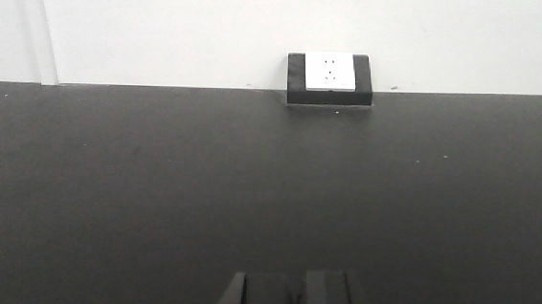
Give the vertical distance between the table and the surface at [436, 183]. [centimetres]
0.0
